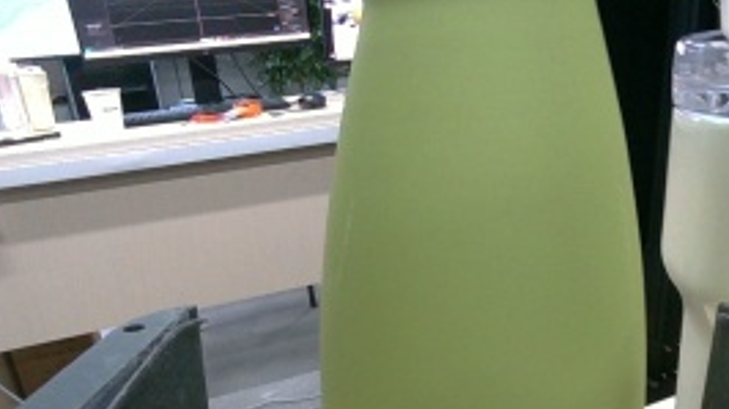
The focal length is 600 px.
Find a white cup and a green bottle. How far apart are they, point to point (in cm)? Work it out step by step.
White cup: pixel (102, 100), depth ≈ 127.1 cm
Green bottle: pixel (486, 336), depth ≈ 10.2 cm
Gap in the image plane ≈ 78.7 cm
Depth gap = 127.1 - 10.2 = 116.9 cm
Total distance = √(gap in the image plane² + depth gap²) = √(78.7² + 116.9²) = 140.9 cm
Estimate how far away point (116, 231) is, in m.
1.29
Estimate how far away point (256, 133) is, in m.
1.31
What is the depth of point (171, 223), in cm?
132.5
